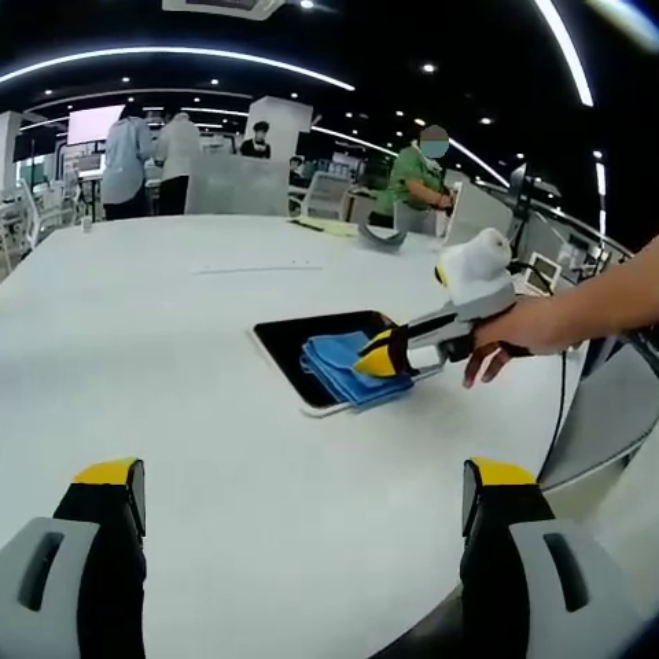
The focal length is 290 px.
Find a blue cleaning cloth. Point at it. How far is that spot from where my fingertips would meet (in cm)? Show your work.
Where the fingertips would meet: at (289, 447), depth ≈ 12.4 cm
Blue cleaning cloth: at (328, 357), depth ≈ 32.7 cm
Ahead = object depth - fingertip depth = 32.7 - 12.4 = 20.3 cm
Right of the fingertips ≈ 4.0 cm
Down from the fingertips ≈ -2.5 cm
Distance = sqrt(ahead^2 + right^2 + down^2) = sqrt(20.3^2 + 4.0^2 + (-2.5)^2) = 20.8 cm
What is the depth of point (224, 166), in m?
1.078
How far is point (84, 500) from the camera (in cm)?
6.4
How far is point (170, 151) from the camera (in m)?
1.670
